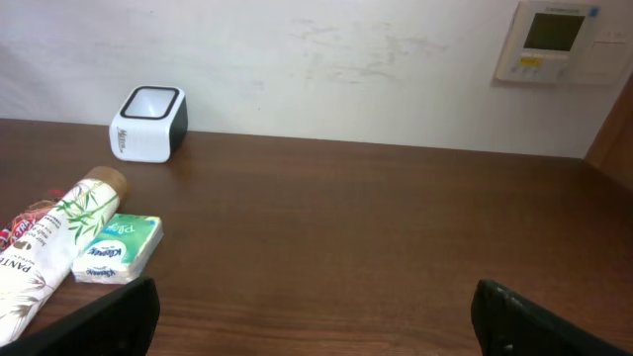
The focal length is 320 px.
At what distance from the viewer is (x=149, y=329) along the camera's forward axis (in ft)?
0.300

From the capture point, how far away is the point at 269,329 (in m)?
0.267

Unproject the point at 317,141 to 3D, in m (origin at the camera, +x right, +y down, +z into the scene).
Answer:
(0.008, -0.068, 0.623)

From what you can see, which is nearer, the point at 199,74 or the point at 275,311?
the point at 275,311

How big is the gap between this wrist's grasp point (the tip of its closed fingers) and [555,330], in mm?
58

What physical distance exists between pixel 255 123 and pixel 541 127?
0.554 m

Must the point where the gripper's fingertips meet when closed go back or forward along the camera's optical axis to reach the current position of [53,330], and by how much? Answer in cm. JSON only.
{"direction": "back", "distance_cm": 3.2}

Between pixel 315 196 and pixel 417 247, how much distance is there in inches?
6.07

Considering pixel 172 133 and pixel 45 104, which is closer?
pixel 172 133

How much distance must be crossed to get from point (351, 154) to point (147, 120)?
13.31 inches

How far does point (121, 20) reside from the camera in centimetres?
52.6

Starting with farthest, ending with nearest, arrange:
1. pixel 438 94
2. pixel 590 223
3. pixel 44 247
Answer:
pixel 438 94 > pixel 590 223 > pixel 44 247

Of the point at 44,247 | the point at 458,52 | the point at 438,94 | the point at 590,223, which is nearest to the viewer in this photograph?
the point at 44,247

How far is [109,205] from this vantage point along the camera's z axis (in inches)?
13.49

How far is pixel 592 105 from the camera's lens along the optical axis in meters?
0.596

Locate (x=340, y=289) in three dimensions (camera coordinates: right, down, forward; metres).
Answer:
(0.026, 0.109, 0.310)

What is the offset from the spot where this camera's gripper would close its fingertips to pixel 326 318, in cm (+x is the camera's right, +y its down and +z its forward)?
(1.2, 9.0, 18.5)

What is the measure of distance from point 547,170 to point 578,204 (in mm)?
118

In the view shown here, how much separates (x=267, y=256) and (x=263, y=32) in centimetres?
38.1

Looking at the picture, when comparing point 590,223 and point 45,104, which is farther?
point 45,104

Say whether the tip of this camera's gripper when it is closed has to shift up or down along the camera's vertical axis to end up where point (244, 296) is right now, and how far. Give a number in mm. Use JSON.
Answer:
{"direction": "down", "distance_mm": 75}

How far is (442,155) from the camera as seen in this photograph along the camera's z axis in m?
0.614

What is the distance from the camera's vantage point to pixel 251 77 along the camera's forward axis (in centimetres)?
57.2

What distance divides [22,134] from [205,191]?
38.1cm

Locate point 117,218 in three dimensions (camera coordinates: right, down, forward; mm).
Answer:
(-205, 43, 332)

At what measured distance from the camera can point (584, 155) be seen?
649 millimetres

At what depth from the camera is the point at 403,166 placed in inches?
21.92
